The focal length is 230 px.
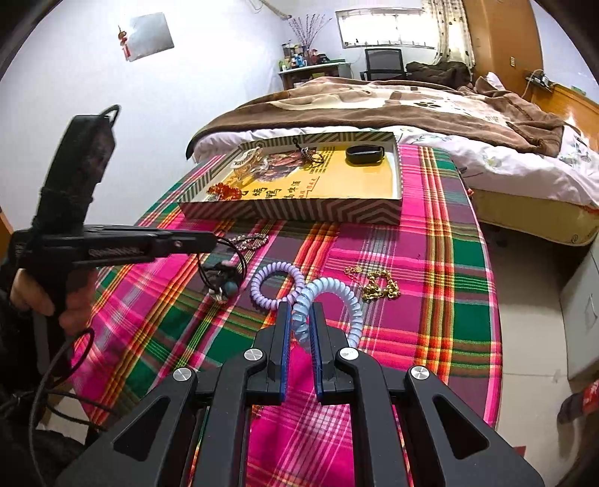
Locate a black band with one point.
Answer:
[365,154]

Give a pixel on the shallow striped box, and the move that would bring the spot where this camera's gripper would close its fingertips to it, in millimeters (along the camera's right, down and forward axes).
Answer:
[300,212], offset (1, -82, 136)

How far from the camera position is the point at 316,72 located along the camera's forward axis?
206.5cm

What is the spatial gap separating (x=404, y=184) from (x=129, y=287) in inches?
16.46

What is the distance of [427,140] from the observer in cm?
50.7

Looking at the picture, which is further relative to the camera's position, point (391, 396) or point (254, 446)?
point (254, 446)

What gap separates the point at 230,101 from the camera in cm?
166.1

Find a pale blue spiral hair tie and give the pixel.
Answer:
(330, 296)

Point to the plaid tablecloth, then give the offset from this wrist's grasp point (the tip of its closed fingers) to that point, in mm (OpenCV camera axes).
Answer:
[431,337], offset (102, 30, 18)

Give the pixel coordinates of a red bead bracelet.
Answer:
(225, 192)

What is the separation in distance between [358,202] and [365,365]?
0.189 m

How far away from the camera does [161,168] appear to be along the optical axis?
1.290 m

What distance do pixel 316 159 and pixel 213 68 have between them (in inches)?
71.90

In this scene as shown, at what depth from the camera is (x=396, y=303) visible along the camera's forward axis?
17.6cm

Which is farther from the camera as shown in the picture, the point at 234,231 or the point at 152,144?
the point at 152,144

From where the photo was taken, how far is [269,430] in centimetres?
12.5

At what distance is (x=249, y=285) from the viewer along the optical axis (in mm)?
225

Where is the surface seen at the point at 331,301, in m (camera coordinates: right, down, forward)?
(0.029, 0.043, 0.192)

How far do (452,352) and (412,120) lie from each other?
76.4 centimetres

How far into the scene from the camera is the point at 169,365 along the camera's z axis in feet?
0.569

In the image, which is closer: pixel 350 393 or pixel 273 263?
pixel 350 393

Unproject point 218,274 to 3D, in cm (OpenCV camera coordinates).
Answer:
(-7.7, 2.2, 21.2)
